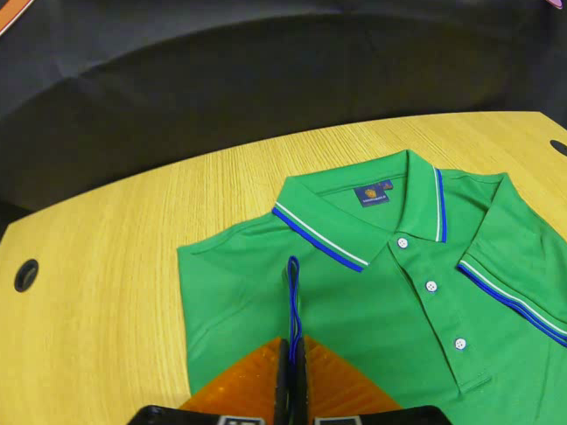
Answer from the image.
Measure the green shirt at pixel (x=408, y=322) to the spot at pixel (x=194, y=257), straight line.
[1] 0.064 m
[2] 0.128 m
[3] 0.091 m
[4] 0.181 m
4
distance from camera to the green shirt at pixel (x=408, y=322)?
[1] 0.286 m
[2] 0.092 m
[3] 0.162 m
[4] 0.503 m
3
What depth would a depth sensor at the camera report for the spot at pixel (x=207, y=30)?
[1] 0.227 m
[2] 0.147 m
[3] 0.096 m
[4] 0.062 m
1
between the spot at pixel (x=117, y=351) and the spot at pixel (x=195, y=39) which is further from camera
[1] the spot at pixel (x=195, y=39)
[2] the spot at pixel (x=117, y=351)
1
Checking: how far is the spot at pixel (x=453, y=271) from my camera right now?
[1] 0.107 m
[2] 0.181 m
2
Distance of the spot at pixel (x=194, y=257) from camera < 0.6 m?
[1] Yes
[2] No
1
